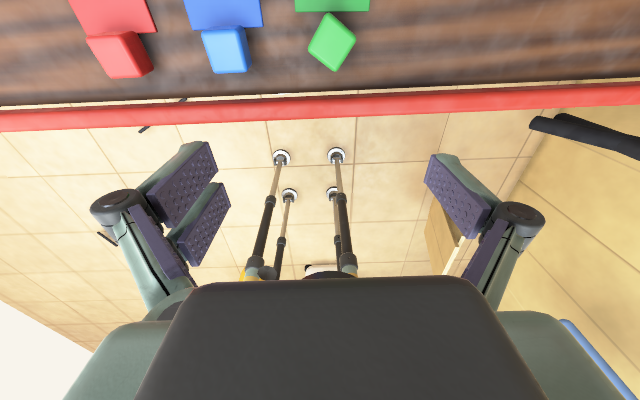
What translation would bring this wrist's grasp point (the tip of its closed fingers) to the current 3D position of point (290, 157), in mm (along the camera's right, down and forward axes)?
(-162, -214, 1086)

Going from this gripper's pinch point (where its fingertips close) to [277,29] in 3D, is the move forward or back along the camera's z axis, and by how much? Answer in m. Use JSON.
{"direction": "forward", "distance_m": 0.186}

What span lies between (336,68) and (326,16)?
0.191 ft

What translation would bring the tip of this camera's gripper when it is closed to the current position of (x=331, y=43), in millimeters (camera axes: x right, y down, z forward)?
(13, -189, 163)

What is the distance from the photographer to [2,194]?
4.490 feet

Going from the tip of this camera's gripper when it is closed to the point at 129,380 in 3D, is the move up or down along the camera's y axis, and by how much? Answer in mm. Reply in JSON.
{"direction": "down", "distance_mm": 44}

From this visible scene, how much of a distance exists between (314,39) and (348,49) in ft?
0.15

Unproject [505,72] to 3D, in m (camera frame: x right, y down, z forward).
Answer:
(0.291, -0.200, 0.352)

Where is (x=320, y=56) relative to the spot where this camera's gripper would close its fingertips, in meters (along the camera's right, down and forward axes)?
(-0.001, -0.178, 0.172)

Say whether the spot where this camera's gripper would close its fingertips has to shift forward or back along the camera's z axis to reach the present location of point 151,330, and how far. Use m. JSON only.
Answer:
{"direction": "back", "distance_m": 0.092}

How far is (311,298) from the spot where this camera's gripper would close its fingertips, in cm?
11.3

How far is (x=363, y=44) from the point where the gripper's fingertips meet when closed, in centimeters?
29.5

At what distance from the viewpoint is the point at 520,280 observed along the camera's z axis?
1343mm

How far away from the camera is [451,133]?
115.6cm

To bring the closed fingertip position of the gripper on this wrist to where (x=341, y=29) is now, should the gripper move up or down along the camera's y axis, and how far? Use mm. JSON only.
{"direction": "up", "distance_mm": 201}

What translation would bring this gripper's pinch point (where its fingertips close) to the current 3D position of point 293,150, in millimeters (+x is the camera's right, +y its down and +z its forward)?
(-144, -250, 1075)

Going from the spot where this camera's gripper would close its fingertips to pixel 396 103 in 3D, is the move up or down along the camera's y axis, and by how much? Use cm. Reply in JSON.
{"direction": "up", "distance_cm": 13.0}

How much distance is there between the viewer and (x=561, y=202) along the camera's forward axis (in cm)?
109.5

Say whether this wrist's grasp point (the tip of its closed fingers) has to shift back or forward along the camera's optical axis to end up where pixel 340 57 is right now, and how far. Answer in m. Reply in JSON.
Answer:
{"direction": "forward", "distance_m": 0.173}

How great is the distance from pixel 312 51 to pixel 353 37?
56 millimetres
